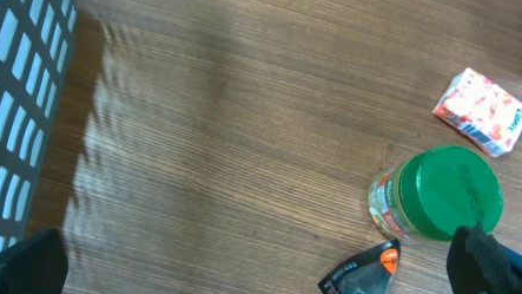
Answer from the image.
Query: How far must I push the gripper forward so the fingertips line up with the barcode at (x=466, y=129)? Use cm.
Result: 25.3
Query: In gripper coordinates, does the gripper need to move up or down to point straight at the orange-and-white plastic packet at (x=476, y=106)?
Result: down
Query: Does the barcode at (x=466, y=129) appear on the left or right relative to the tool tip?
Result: right
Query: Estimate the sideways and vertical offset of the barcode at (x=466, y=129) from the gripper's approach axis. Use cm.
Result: 20.0 right; 10.3 down
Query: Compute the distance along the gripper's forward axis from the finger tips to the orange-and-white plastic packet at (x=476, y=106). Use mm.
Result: 256
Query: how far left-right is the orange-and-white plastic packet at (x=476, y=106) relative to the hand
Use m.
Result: 0.207 right
